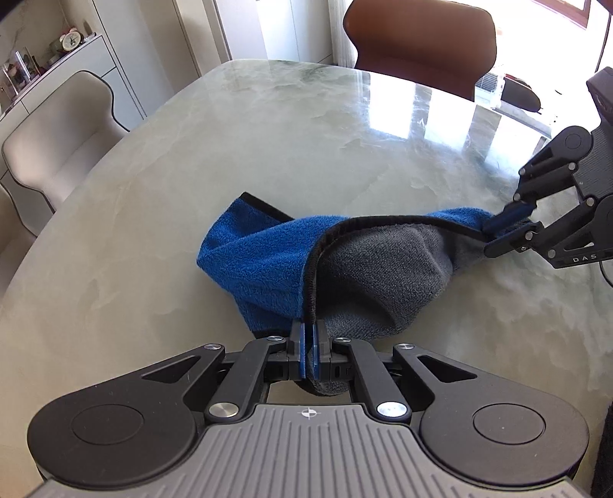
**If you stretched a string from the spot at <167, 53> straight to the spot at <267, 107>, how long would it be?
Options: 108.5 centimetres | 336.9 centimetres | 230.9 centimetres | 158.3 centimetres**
108.5 centimetres

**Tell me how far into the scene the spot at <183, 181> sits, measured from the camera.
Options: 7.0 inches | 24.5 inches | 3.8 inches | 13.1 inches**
13.1 inches

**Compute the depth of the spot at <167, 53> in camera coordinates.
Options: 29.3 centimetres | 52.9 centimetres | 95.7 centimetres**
95.7 centimetres

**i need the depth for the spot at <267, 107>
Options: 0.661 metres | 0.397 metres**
0.397 metres

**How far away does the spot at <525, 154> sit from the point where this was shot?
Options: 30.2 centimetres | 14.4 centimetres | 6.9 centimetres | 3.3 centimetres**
30.2 centimetres

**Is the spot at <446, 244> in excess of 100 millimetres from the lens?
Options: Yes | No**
Yes

